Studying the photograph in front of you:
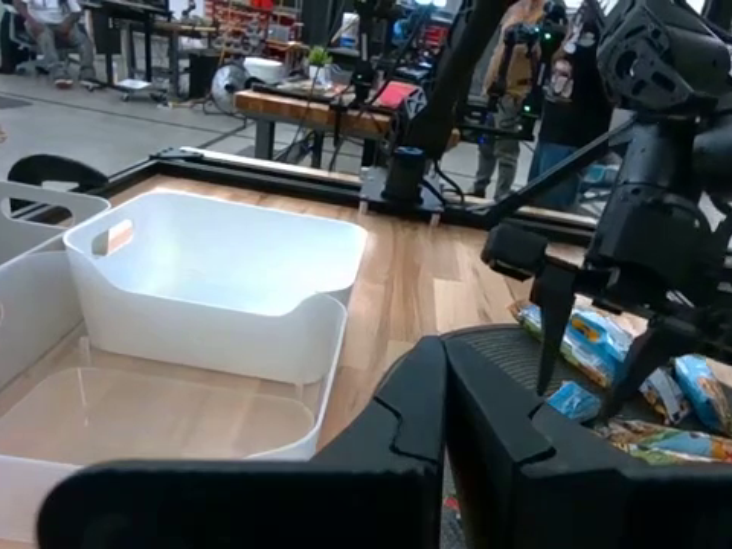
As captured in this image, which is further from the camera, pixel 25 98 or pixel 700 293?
pixel 25 98

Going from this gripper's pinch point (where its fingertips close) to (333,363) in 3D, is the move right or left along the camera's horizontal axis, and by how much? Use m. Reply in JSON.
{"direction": "left", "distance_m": 0.038}

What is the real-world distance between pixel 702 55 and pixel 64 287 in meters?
0.45

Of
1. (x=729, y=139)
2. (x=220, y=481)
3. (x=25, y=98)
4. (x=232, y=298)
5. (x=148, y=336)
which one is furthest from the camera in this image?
(x=25, y=98)

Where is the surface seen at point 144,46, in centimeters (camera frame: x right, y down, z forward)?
(-166.5, -171.9, 385.7)

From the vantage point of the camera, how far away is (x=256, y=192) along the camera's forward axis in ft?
2.31

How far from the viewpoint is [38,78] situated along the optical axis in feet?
13.19

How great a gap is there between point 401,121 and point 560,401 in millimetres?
460

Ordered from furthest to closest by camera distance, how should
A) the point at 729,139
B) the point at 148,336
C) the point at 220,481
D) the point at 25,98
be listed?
the point at 25,98 > the point at 148,336 > the point at 729,139 > the point at 220,481

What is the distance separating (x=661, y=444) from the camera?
1.017 ft

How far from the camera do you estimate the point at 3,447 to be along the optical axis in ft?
0.93

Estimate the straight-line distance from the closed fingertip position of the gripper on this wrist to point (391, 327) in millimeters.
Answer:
345

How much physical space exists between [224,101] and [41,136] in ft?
3.92

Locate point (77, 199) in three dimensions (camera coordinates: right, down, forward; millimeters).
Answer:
(-248, -65, 444)

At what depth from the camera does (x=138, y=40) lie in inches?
154.03

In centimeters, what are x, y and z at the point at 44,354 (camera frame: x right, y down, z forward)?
(-21.5, 5.4, 34.7)

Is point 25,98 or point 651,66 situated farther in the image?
point 25,98

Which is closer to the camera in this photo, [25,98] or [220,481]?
[220,481]

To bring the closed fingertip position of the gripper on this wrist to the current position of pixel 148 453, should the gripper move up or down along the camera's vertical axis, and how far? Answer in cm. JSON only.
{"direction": "down", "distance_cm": 8.3}

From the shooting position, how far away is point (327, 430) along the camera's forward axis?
12.72 inches

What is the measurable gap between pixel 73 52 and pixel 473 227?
13.601 ft

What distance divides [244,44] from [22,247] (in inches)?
144.39

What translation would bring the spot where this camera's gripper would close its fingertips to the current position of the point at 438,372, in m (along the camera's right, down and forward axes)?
(-0.006, -0.003, -0.025)

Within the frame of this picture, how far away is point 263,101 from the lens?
133.9cm

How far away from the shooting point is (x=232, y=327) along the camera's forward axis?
335 millimetres

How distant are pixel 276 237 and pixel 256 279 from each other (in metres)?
0.04

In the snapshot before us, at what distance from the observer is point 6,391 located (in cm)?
32.2
